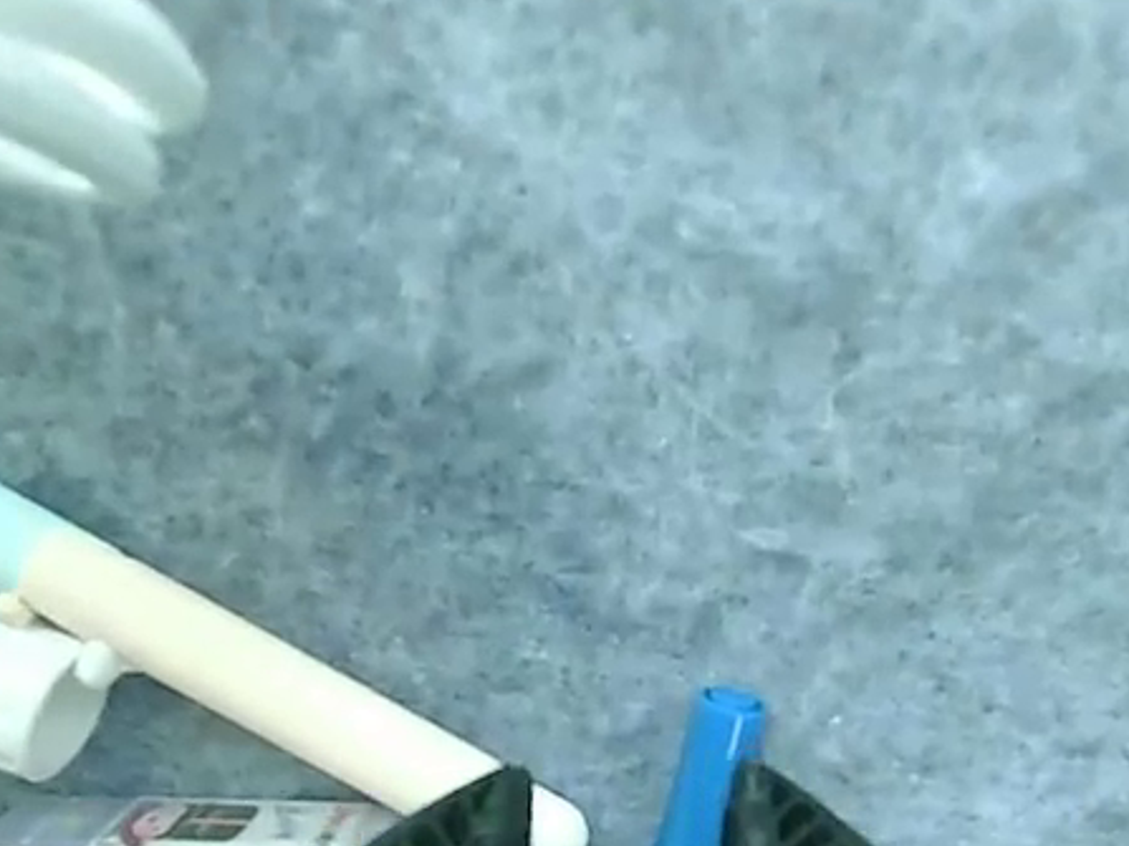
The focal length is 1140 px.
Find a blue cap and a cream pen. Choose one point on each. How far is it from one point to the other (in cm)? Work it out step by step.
Blue cap: pixel (726, 720), depth ≈ 14.3 cm
Cream pen: pixel (175, 637), depth ≈ 14.3 cm
Offset in the image plane ≈ 7.0 cm
Depth offset = 14.3 − 14.3 = 0.0 cm
Total distance = √(offset in the image plane² + depth offset²) = √(7.0² + 0.0²) = 7.0 cm
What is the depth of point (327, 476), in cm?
14.6
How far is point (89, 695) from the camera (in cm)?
15.0
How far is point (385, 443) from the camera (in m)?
0.144
